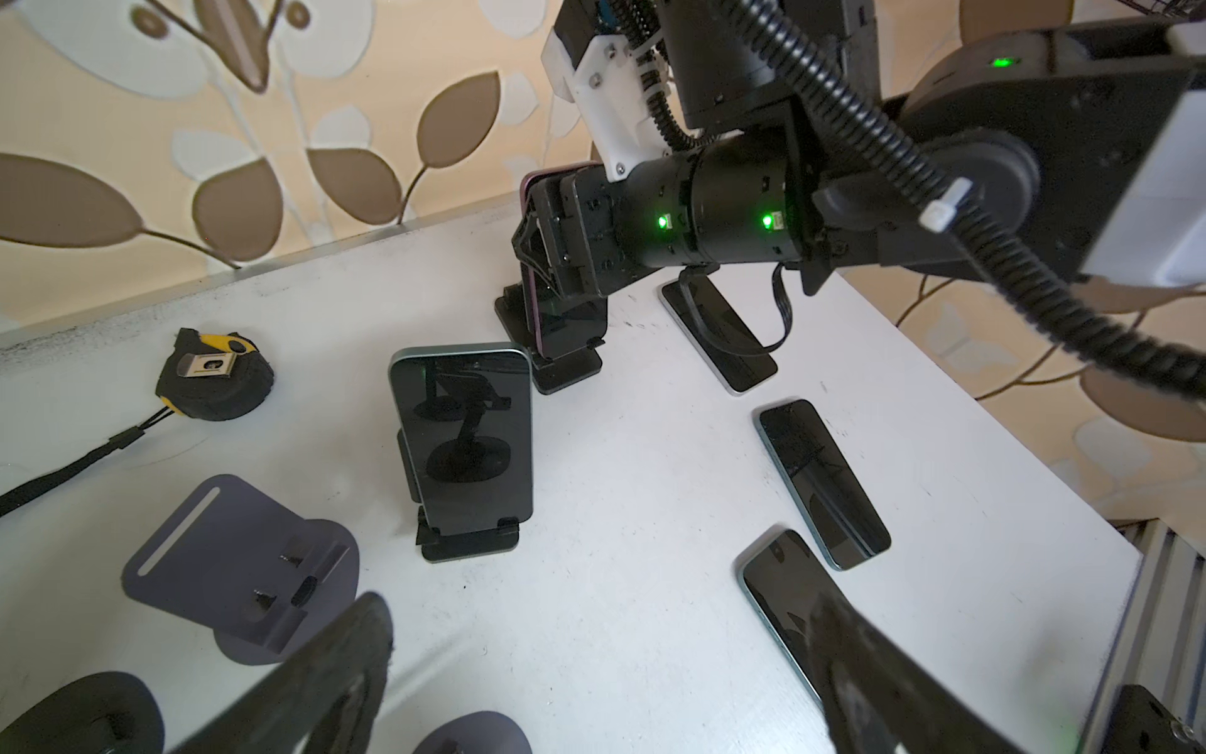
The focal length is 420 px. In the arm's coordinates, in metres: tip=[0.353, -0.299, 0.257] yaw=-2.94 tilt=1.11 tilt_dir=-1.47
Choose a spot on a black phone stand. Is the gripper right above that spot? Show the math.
Black phone stand: pixel (554, 372)
Where the gripper would land: (527, 678)
Gap right in the image ≈ 0.004 m
Gap up in the image ≈ 0.226 m
Image right, in the arm's axes = (cos(yaw), sin(yaw)) = (cos(-2.94), sin(-2.94)) = (-0.980, -0.200)
Image up, in the arm's axes = (-sin(yaw), cos(yaw)) = (0.200, -0.980)
Move = gap right * image right + gap up * image up = 0.004 * (-0.980, -0.200) + 0.226 * (0.200, -0.980) = (0.041, -0.222) m
New position = tip + move = (0.353, -0.299) + (0.041, -0.222) = (0.394, -0.521) m
Length of the move = sqrt(0.041^2 + (-0.222)^2) = 0.226 m
Lined up (within 0.02 m)? 0.226 >= 0.02, so no
